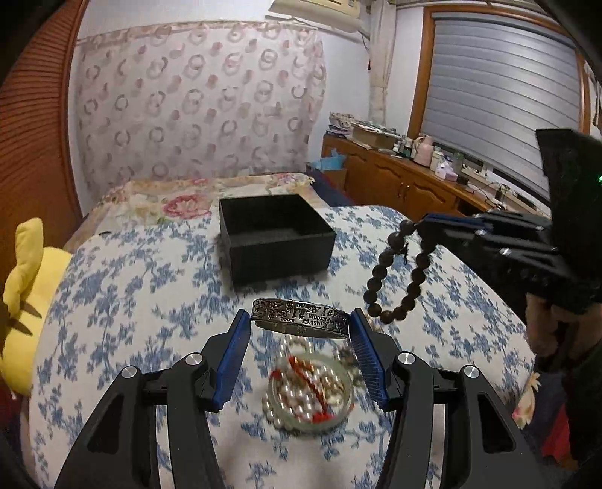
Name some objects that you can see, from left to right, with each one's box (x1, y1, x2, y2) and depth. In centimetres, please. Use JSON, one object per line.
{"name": "black box", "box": [219, 194, 336, 286], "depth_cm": 35.2}
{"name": "pearl necklace", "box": [262, 336, 354, 433], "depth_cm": 15.9}
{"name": "red cord", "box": [288, 355, 333, 423], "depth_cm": 17.0}
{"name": "wooden cabinet", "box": [322, 136, 489, 221], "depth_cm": 169.7}
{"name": "cardboard box", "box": [322, 169, 347, 191], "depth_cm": 192.2}
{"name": "cardboard box", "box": [352, 126, 397, 150], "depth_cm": 159.7}

